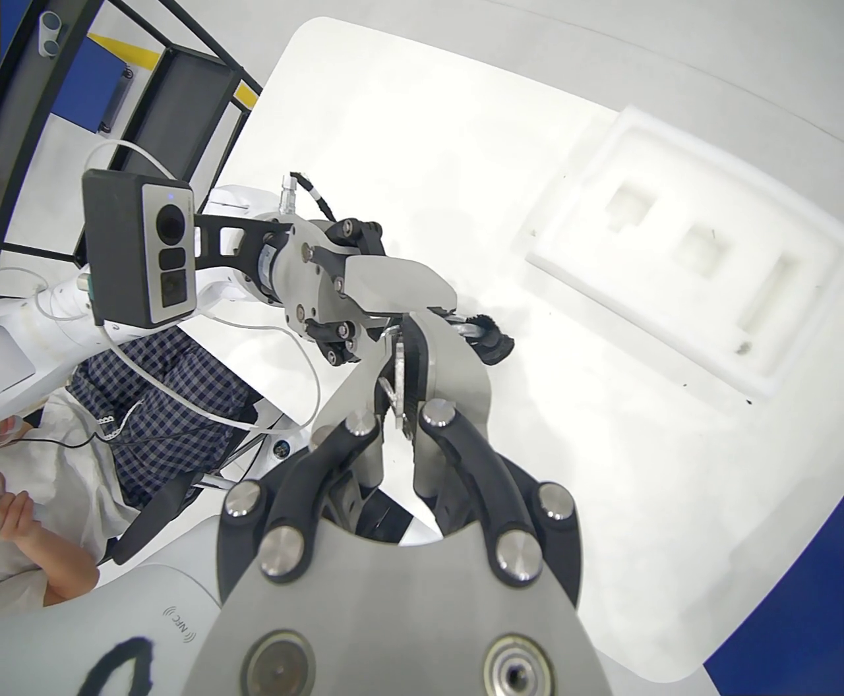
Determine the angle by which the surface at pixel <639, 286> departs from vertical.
83 deg
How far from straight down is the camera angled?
14 deg
